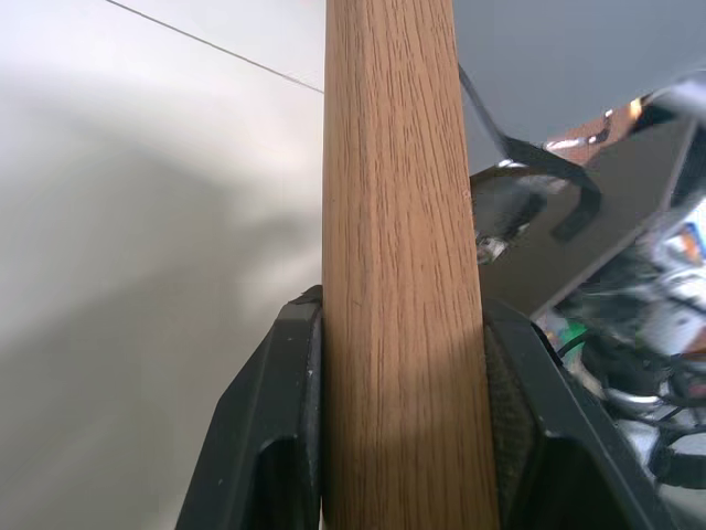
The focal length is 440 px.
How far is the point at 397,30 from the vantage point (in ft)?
0.31

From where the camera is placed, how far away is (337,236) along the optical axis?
86mm

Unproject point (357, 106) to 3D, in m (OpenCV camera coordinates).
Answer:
(0.001, -0.033, 0.090)

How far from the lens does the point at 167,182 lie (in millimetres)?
192

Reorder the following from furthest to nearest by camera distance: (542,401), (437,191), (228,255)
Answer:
(228,255)
(437,191)
(542,401)

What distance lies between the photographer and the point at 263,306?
0.22m

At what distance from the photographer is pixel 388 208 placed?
80mm

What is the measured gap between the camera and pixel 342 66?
0.321 ft

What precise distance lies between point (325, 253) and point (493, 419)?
1.76 inches

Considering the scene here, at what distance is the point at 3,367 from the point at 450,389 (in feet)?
0.39

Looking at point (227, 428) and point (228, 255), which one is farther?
point (228, 255)

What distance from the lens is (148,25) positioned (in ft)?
0.72

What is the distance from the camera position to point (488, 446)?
70 mm

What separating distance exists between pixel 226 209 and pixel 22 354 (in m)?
0.12

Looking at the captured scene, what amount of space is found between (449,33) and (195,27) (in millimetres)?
208

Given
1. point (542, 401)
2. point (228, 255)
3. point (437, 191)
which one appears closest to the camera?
point (542, 401)

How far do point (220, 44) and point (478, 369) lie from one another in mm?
270

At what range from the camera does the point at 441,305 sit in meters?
0.07

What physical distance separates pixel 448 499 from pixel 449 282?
35mm

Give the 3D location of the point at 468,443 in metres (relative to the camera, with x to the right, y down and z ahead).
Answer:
(0.018, 0.028, 0.069)

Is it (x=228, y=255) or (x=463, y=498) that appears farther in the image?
(x=228, y=255)

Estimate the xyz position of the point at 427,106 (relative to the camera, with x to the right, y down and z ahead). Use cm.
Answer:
(1.6, -3.4, 9.1)
